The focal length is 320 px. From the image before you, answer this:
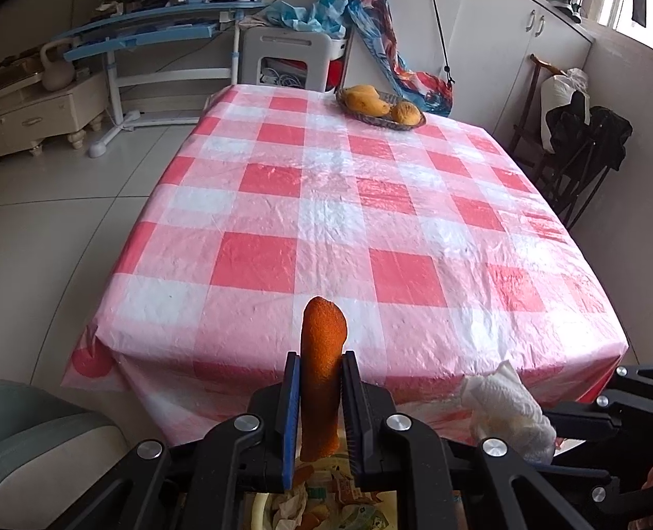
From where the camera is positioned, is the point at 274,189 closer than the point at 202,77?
Yes

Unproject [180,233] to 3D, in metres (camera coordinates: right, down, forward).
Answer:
(-0.112, -0.026, 0.227)

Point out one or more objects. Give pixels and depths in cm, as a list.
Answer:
- fruit basket (383, 106): 44.4 cm
- upright orange peel (321, 359): 11.5 cm

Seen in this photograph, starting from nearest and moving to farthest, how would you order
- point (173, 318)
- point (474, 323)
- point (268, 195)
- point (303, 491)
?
point (173, 318) < point (474, 323) < point (268, 195) < point (303, 491)

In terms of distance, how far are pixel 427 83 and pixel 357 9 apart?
1.413ft

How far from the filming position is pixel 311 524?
35.1 centimetres

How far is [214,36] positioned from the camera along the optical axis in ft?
3.667

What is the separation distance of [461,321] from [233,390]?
0.168 m

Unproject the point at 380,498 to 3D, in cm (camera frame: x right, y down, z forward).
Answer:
(8.9, 36.3, 39.4)

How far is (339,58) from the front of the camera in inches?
43.67

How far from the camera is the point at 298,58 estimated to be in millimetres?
1037

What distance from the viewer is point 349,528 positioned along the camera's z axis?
34.8 centimetres

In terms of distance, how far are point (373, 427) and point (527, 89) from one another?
1.740 metres

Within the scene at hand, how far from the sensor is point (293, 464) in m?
0.071

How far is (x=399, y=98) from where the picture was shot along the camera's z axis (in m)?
0.521

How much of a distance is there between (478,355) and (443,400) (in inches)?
1.81

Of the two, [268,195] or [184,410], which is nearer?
[184,410]

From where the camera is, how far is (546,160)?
1102 millimetres
